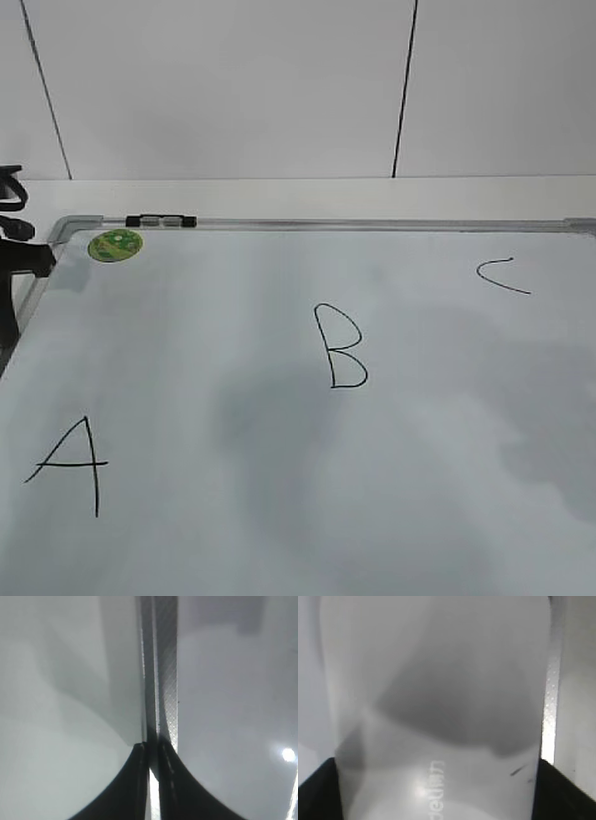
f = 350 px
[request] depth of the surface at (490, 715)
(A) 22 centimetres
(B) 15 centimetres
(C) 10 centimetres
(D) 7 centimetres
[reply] (C)
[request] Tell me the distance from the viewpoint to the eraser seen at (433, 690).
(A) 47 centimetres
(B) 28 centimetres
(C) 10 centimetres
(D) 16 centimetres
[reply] (C)
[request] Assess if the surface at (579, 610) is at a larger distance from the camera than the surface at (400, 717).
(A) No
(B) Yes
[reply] (B)
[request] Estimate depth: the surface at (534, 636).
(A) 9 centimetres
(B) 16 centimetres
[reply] (A)
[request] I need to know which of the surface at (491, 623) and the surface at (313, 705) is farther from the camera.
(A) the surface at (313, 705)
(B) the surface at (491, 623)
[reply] (A)
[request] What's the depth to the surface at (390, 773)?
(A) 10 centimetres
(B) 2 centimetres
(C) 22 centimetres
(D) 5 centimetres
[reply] (A)
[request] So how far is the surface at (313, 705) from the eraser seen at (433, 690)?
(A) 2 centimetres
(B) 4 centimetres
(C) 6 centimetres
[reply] (C)
